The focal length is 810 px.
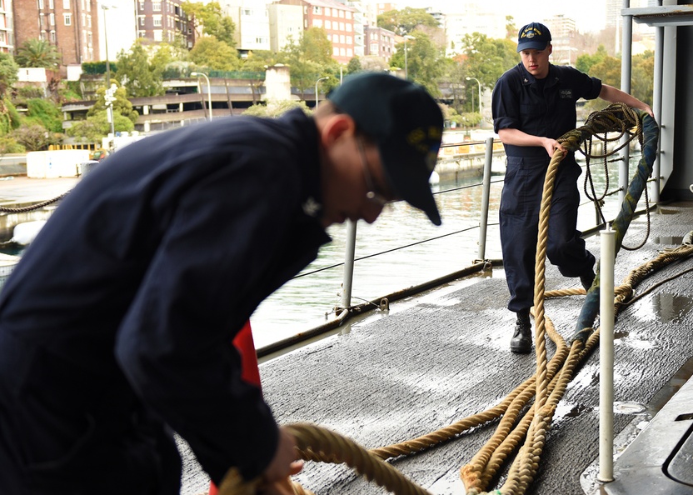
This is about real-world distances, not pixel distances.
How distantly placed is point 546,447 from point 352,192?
7.95 feet

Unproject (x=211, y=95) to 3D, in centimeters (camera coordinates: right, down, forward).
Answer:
(-1295, -1463, 7741)

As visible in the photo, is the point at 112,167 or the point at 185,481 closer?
the point at 112,167

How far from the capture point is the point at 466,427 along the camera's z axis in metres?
3.43

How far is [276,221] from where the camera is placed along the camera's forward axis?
1.07 metres

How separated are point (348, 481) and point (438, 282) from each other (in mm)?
3581

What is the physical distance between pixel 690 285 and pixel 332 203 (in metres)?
5.81

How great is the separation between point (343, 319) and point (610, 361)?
8.61 ft

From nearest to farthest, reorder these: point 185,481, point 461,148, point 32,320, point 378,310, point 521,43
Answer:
point 32,320
point 185,481
point 521,43
point 378,310
point 461,148

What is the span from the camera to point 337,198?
1.22 meters

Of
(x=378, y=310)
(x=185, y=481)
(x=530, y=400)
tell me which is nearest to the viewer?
(x=185, y=481)

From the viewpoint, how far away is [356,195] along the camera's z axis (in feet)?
3.99

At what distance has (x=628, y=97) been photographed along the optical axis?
4931 millimetres

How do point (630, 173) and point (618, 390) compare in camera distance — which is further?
point (630, 173)

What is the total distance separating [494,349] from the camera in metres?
4.75

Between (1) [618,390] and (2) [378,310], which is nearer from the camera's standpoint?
(1) [618,390]

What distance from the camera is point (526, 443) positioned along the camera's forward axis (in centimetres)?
314

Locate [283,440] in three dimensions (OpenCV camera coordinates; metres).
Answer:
(-0.09, 0.29, 1.22)

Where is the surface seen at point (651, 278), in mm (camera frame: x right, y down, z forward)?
(2492, 254, 6641)

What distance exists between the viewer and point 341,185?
121cm

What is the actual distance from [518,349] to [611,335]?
177 centimetres

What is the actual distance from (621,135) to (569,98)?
0.39 m

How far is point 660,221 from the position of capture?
987cm
